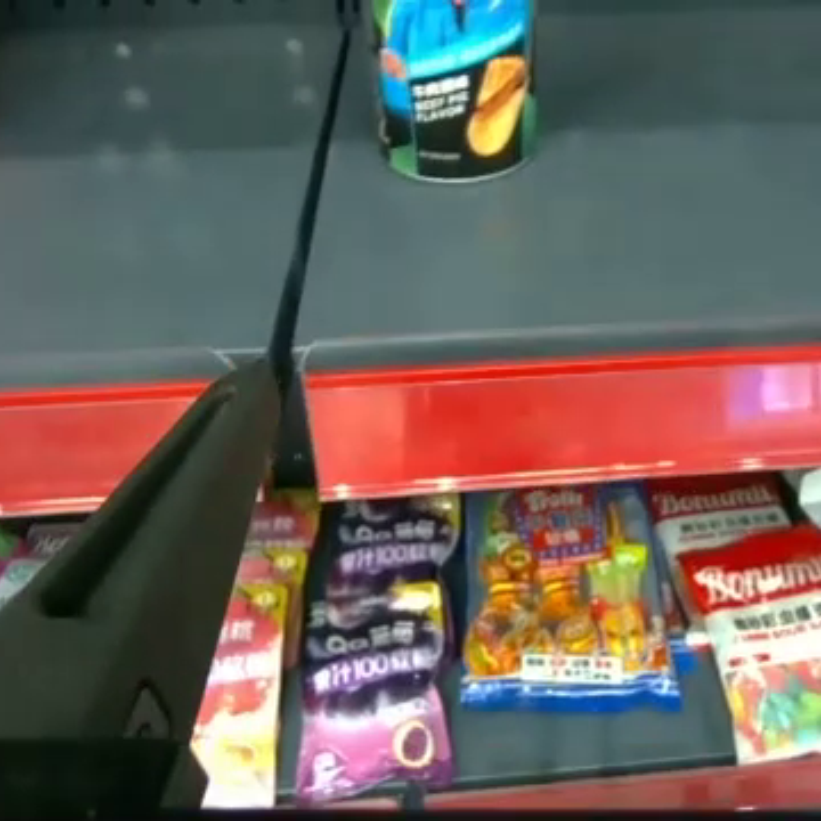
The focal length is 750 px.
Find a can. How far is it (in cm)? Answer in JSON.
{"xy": [452, 44], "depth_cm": 25.6}
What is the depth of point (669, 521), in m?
0.66
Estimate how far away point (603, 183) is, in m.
0.29
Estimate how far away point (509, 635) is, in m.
0.56
